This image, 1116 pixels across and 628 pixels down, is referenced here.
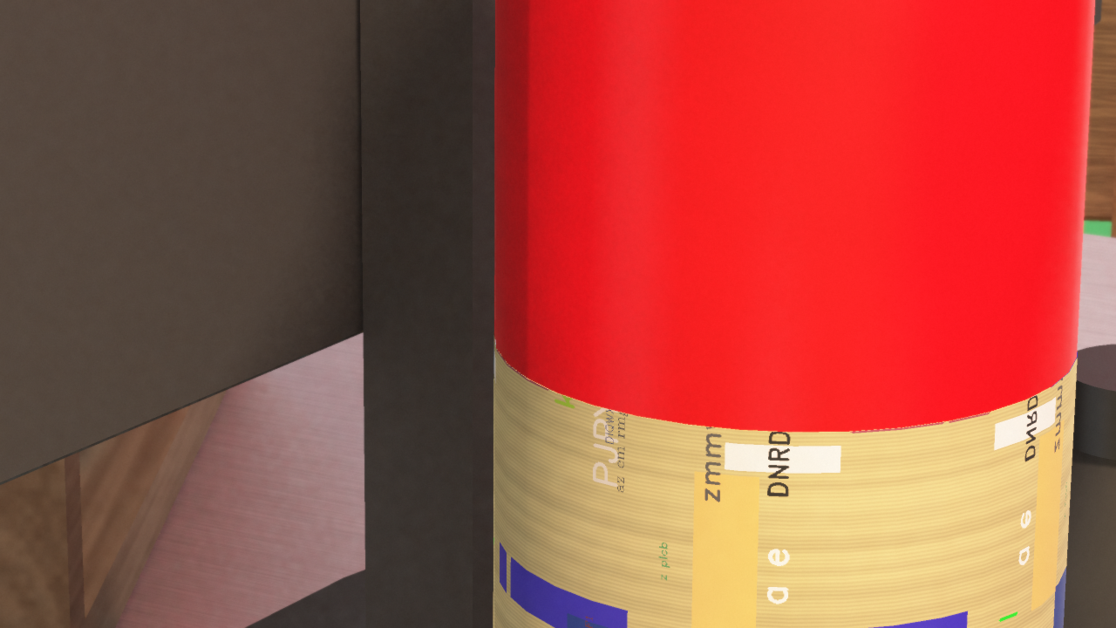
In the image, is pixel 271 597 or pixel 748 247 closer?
pixel 748 247

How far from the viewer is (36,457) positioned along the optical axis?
61.4 cm

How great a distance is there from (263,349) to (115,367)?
0.138 ft

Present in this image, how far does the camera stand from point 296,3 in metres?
0.654

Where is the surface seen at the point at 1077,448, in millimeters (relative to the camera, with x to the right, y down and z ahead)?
(94, 24, 663)

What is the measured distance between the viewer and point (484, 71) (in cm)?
66.1

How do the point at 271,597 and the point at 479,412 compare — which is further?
the point at 271,597

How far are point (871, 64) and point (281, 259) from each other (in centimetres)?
19.2

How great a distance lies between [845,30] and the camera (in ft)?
1.622

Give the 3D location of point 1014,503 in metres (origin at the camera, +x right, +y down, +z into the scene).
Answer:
(0.066, 0.027, 0.529)

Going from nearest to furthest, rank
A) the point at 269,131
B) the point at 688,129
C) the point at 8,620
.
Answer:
the point at 688,129 < the point at 269,131 < the point at 8,620

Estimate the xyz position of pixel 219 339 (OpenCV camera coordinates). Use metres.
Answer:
(-0.060, 0.005, 0.652)

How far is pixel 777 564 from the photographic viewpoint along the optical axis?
0.517 metres

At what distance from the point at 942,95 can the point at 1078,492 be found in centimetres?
17.9

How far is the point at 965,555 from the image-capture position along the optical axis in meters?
0.525

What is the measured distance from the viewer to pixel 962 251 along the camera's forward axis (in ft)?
1.672

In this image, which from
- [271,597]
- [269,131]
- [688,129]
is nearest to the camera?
[688,129]

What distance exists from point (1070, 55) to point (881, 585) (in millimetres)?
80

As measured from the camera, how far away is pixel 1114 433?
657mm

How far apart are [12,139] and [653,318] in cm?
13.5

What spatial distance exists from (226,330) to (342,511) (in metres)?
0.277

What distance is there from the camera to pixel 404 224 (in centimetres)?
67.5
